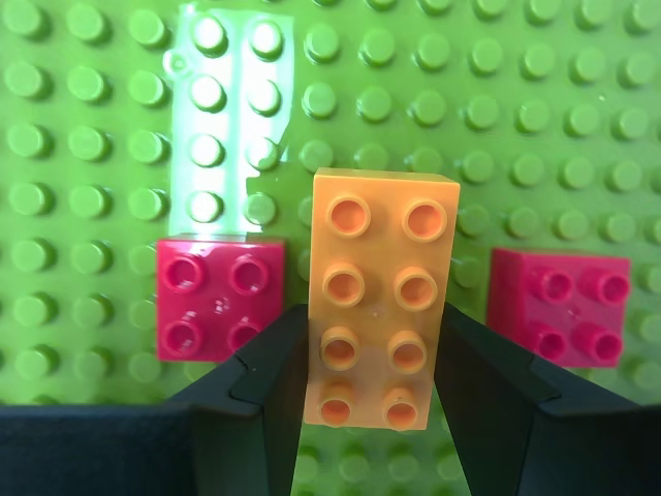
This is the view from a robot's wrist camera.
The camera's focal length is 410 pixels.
real distance pixel (276, 51) to pixel (464, 51) (centimetres) = 5.5
straight-line distance pixel (618, 272) to pixel (272, 329) (centimetres) = 9.3
pixel (464, 51)/pixel (272, 329) farther from lens = pixel (464, 51)
pixel (407, 405) camera range (centimetres) = 10.3
